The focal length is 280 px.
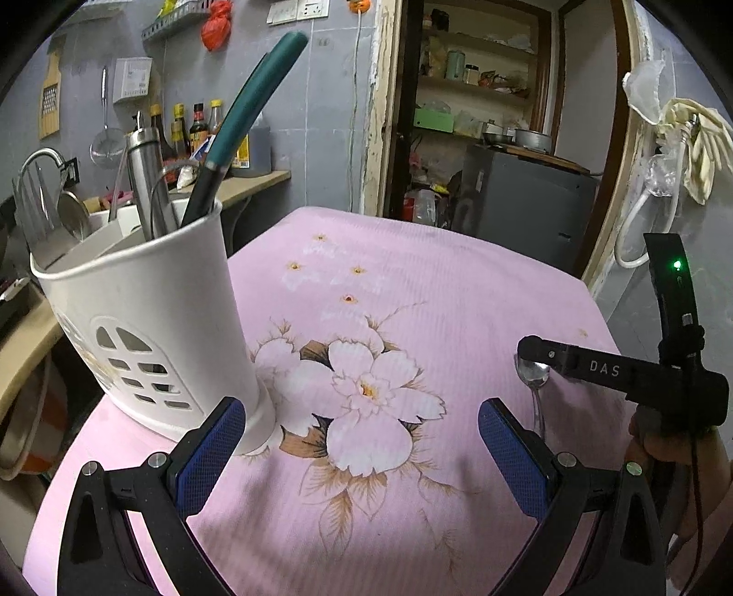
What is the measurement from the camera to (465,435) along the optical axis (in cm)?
15.8

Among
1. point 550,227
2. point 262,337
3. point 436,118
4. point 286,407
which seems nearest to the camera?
point 286,407

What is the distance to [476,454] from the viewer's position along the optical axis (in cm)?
14.8

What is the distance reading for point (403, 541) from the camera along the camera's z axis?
109 mm

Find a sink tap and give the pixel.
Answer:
[49,151]

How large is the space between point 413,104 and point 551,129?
0.859 metres

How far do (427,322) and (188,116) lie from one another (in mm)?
931

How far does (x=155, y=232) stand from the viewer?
4.00 inches

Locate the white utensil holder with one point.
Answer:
[151,303]

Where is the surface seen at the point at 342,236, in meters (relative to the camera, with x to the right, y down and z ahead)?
(-0.023, -0.099, 0.327)

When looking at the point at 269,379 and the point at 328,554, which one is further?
the point at 269,379

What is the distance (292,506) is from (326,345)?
0.119 m

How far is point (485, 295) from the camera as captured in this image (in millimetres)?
273

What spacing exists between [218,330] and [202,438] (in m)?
0.041

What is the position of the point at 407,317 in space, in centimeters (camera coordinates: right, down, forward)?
(3.8, -0.2, 23.9)

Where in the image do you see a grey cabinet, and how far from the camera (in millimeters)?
[527,202], 851 millimeters

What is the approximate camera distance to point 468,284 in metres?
0.283

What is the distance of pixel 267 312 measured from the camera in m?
0.231

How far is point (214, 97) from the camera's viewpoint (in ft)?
1.794

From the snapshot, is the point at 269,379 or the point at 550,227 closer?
the point at 269,379
